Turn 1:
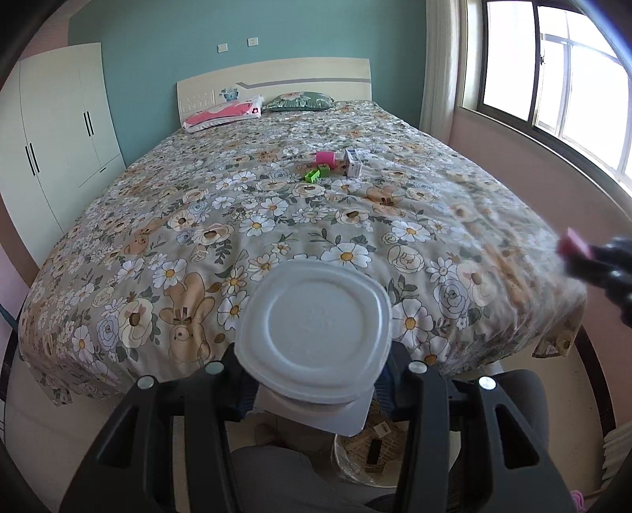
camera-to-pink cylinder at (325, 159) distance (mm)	663
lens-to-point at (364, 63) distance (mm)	1603
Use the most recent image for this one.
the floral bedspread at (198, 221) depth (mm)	528
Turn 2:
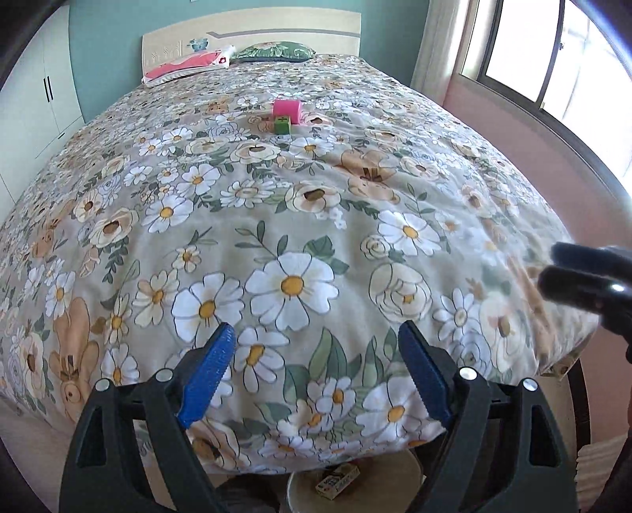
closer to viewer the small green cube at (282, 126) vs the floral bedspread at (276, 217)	floral bedspread
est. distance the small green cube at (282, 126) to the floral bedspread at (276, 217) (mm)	263
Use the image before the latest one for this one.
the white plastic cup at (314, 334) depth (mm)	65
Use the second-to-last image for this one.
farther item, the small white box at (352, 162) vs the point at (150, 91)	point at (150, 91)
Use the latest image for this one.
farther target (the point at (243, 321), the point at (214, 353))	point at (243, 321)
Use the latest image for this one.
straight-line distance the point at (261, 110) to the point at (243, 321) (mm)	536
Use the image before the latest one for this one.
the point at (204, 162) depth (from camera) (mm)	872
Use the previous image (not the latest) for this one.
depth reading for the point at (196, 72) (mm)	1477
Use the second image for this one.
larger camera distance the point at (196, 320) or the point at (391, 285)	point at (391, 285)
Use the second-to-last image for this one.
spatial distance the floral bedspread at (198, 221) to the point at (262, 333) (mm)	551
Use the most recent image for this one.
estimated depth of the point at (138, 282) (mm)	207
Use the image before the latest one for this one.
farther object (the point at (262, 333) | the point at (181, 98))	point at (181, 98)
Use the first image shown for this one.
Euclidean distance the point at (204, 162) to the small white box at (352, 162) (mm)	635
